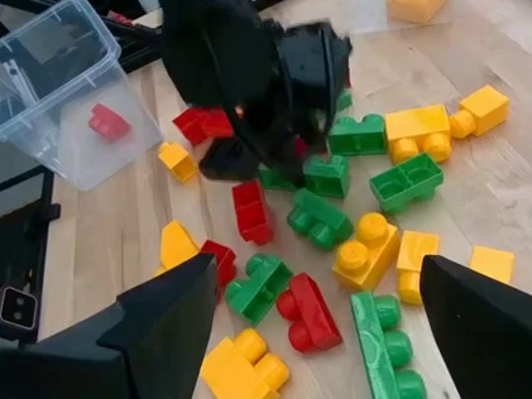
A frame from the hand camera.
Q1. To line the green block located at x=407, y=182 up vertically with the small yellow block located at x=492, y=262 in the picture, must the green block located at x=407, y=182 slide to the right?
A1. yes

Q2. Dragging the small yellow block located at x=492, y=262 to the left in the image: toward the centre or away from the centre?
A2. toward the centre

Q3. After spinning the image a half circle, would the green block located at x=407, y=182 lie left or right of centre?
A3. left

